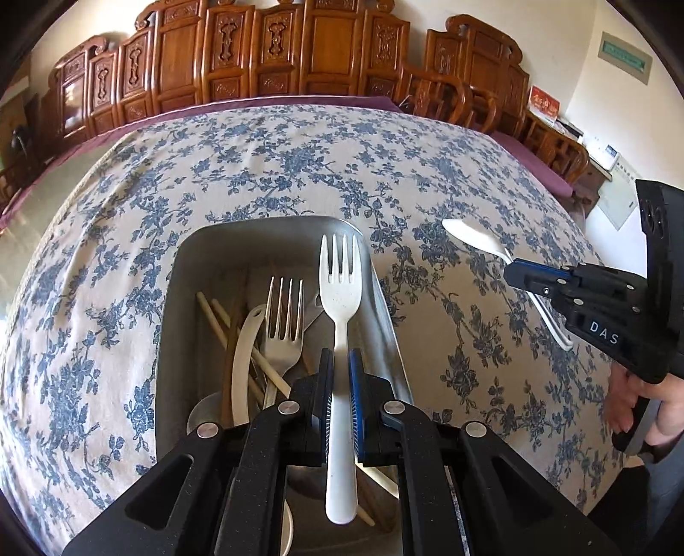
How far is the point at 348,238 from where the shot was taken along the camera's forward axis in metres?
0.17

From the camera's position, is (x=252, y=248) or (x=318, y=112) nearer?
(x=252, y=248)

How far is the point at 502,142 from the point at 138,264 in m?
1.32

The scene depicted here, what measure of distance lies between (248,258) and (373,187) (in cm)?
18.7

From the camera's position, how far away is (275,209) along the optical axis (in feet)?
0.84

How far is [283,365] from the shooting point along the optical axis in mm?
154

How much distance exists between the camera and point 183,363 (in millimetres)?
130

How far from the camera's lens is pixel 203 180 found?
27.8cm

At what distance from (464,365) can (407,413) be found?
13.2cm

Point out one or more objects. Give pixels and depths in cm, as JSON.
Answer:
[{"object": "metal bin", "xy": [213, 256], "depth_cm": 17.1}, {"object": "white fork", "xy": [340, 325], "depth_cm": 13.9}]

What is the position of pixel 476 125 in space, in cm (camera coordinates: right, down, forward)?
(47.6, -58.6, 70.5)

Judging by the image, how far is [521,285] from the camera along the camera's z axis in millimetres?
164

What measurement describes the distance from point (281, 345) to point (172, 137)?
48.1 cm

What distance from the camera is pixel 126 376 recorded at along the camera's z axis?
0.458 feet

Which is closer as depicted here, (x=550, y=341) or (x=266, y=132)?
(x=550, y=341)

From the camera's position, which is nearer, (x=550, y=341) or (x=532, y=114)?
(x=550, y=341)

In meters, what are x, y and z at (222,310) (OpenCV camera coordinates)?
(-0.086, 0.014, 0.176)

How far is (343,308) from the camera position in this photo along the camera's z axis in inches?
5.81
